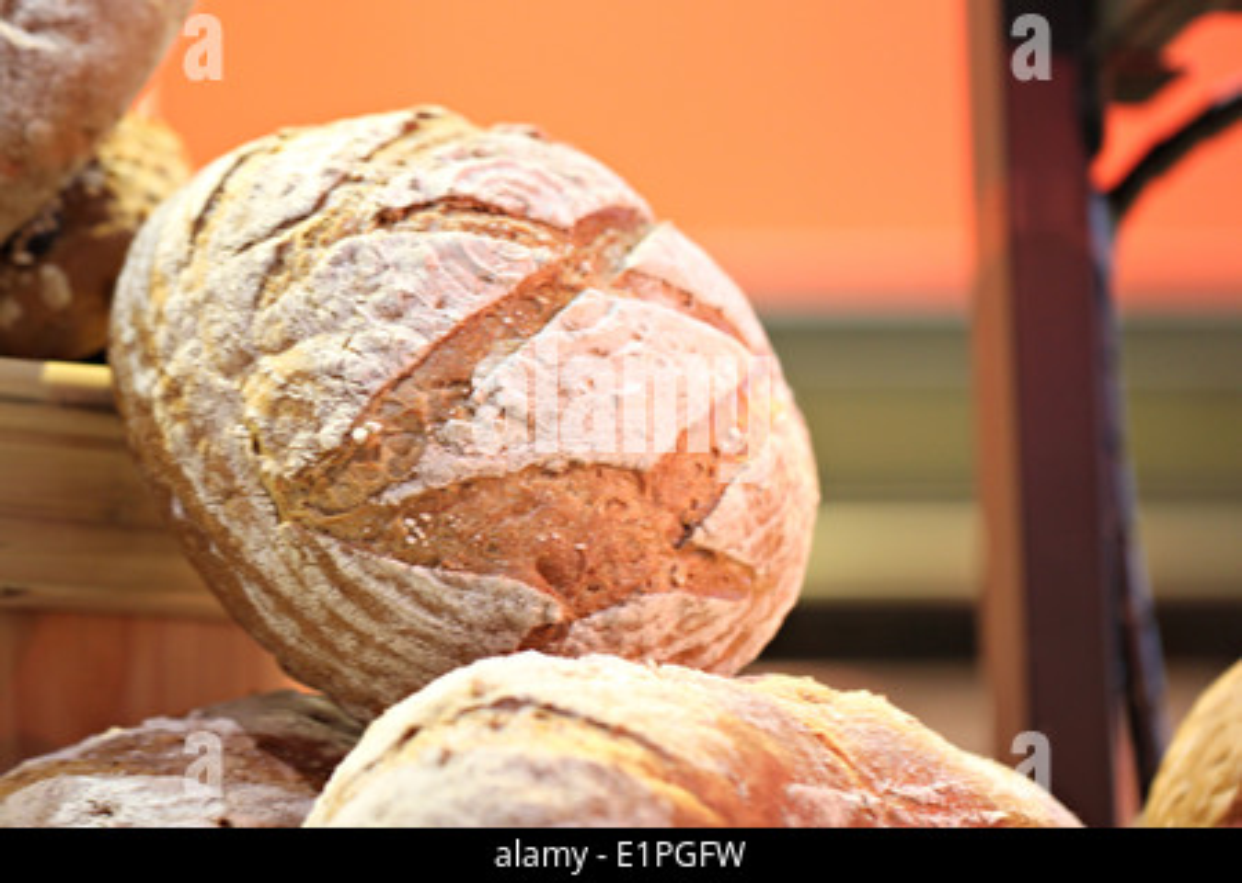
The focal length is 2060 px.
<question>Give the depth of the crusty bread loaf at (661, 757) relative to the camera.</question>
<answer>25.1 inches</answer>
